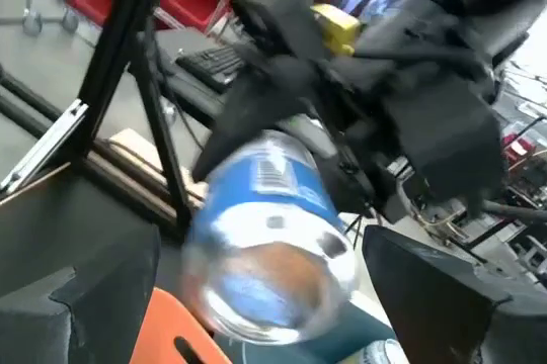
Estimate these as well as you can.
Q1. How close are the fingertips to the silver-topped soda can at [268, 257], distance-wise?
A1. Approximately 0.7 centimeters.

